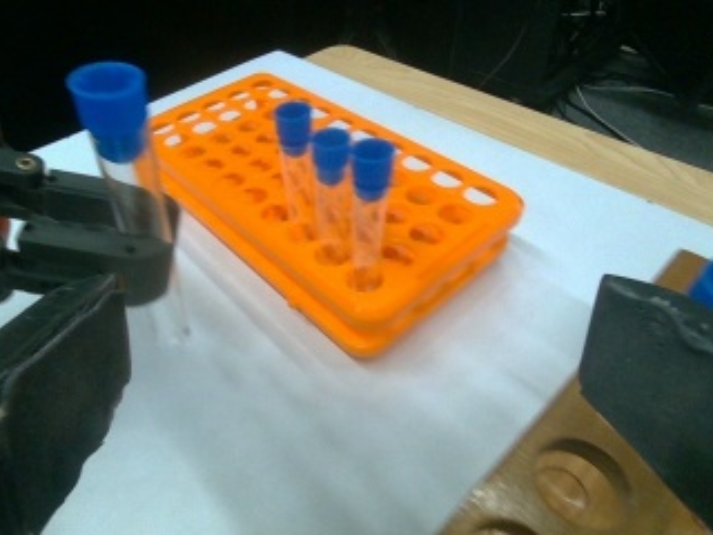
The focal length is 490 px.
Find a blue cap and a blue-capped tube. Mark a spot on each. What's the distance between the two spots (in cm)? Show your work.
Blue cap: at (105, 83), depth ≈ 11.1 cm
Blue-capped tube: at (373, 150), depth ≈ 17.8 cm
Offset across the image ≈ 7.1 cm
Depth offset = 17.8 - 11.1 = 6.7 cm
Straight-line distance = sqrt(offset across the image^2 + depth offset^2) = sqrt(7.1^2 + 6.7^2) = 9.8 cm
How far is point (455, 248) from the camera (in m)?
0.24
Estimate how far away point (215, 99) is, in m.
0.37
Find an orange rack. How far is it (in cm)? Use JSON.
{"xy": [453, 210], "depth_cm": 26.2}
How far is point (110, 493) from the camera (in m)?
0.21
